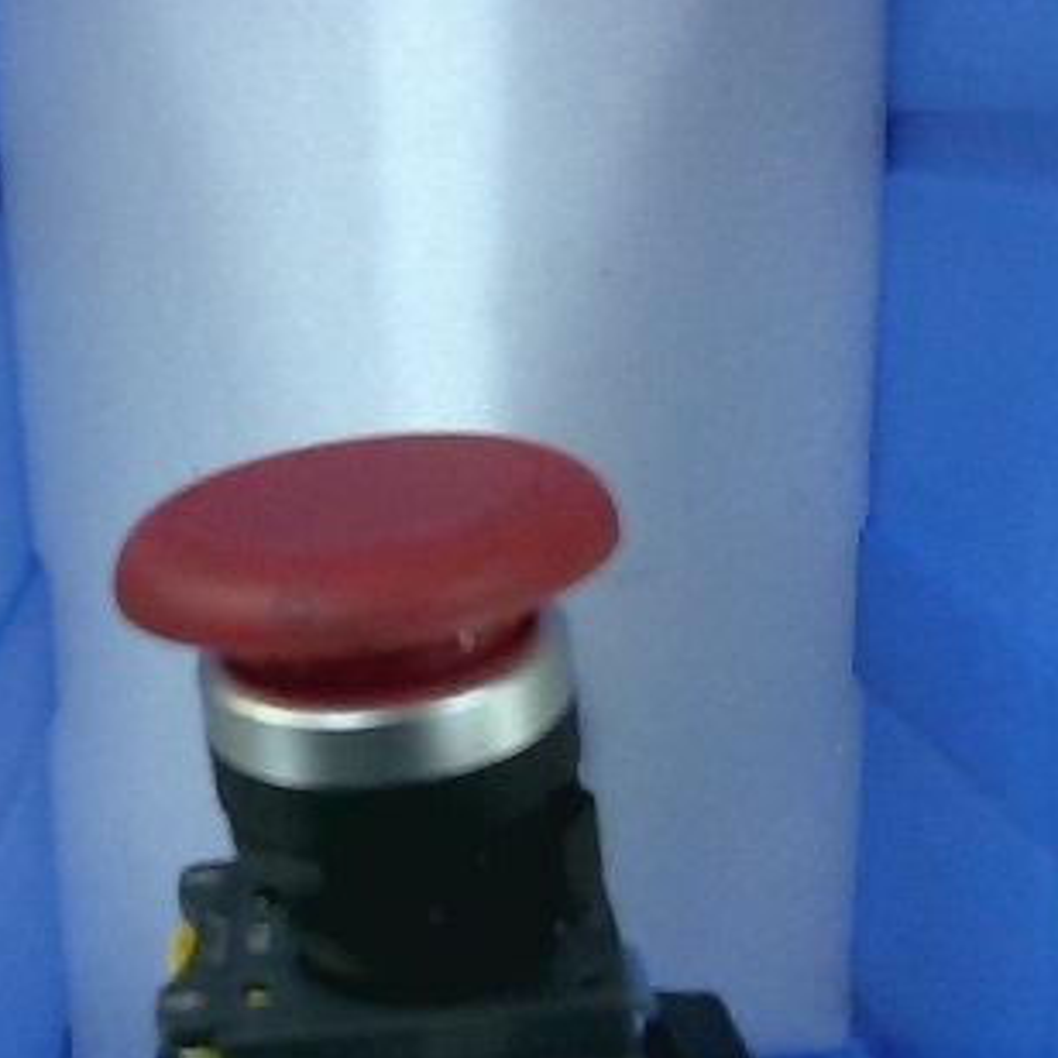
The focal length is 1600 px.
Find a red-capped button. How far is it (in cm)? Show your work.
Position in the image: (383, 565)
Edge pixels: (117, 585), (614, 547)
Apparent size = √((614 − 117)² + (585 − 547)²) = 498 px
Physical size ≈ 4.3 cm
Depth = focal length × physical size / apparent size = 1600 × 4.3 / 498 = 13.8 cm
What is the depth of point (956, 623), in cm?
30.2
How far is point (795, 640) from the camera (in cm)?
34.6
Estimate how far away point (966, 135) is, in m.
0.290
